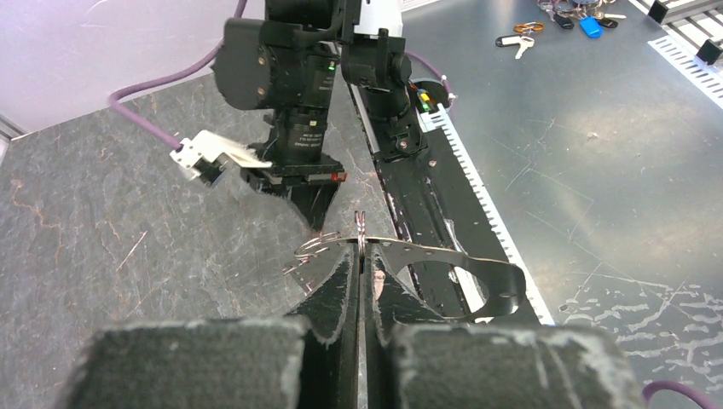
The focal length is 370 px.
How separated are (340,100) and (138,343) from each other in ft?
2.09

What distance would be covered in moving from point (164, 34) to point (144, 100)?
0.14 m

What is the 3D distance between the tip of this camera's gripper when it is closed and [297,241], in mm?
374

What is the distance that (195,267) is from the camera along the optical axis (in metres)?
0.52

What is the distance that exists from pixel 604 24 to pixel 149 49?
833mm

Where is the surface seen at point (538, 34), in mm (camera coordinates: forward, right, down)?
(629, 294, -295)

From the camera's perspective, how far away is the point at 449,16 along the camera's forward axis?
2.301 feet

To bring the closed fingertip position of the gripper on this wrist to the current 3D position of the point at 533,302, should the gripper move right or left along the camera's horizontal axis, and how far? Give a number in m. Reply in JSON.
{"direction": "right", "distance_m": 0.188}

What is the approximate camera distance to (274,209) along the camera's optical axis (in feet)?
1.79

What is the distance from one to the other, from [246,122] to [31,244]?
400mm

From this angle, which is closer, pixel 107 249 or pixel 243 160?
pixel 243 160

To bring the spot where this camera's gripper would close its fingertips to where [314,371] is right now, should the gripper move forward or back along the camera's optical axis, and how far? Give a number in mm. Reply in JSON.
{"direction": "back", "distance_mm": 107}

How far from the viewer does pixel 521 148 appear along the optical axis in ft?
1.70

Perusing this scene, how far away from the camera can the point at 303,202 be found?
1.349 feet

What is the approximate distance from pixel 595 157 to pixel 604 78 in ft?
0.51

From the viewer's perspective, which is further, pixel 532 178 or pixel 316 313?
pixel 532 178

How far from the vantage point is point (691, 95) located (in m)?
0.51

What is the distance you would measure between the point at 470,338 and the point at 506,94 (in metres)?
0.61

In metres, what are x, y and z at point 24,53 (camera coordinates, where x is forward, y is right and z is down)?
(0.673, -0.631, -0.281)

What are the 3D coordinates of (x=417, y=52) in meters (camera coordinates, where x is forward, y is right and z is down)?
(0.665, 0.090, -0.278)

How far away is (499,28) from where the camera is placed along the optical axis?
65.7 cm

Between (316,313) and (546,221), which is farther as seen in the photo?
(546,221)

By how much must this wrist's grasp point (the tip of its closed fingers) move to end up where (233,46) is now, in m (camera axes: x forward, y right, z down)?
(0.129, -0.100, -0.140)

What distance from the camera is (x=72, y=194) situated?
0.64 m

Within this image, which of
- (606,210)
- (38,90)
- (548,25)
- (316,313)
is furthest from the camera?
(38,90)

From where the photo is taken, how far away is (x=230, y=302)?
0.48m

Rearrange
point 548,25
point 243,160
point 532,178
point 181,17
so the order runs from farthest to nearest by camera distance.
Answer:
point 181,17 → point 548,25 → point 532,178 → point 243,160
